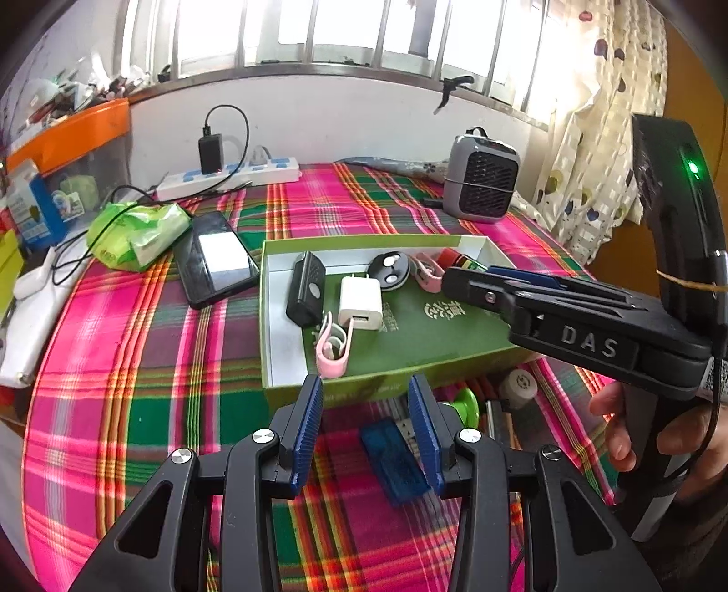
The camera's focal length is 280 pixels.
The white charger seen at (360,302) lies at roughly 8.1 inches from the camera.
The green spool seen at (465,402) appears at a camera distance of 6.0 inches.
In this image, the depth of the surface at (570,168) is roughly 18.4 inches.
